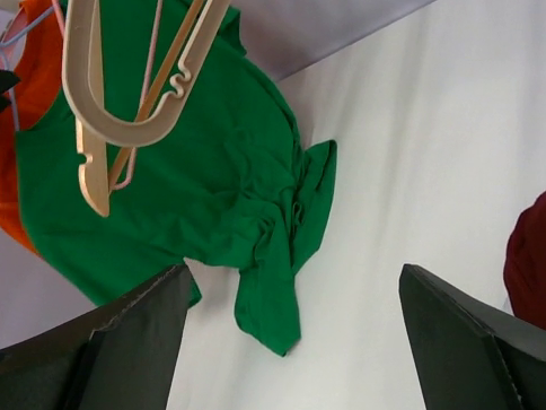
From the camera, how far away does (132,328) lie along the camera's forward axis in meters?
0.098

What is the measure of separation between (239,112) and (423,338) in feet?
2.071

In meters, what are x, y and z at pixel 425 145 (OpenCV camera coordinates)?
(0.192, -0.075, 0.545)

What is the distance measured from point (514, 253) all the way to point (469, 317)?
0.677ft

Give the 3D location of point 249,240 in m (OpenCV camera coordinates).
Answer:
(-0.033, 0.052, 0.655)

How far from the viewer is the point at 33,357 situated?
0.071 meters

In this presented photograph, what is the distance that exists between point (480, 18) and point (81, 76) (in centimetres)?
52.9

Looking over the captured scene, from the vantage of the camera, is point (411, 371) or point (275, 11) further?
point (275, 11)

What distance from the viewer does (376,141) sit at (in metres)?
0.617

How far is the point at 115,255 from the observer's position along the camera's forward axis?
2.046 ft

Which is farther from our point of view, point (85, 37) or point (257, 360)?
point (257, 360)

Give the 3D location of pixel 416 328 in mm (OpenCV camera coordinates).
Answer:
(41, 35, 124)

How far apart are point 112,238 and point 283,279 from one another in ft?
0.807

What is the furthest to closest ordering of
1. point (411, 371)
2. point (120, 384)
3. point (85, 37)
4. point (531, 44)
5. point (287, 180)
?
point (287, 180) → point (531, 44) → point (411, 371) → point (85, 37) → point (120, 384)

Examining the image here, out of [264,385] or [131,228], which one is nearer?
[264,385]

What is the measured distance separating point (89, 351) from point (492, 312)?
81 mm

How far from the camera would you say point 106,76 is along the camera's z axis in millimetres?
604

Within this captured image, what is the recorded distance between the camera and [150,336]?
108 mm

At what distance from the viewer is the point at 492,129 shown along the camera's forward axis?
1.587 ft

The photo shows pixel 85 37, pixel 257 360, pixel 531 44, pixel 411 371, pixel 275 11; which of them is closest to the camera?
pixel 85 37

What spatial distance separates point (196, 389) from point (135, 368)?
0.603 metres

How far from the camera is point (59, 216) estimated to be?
22.71 inches

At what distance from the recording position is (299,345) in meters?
0.545
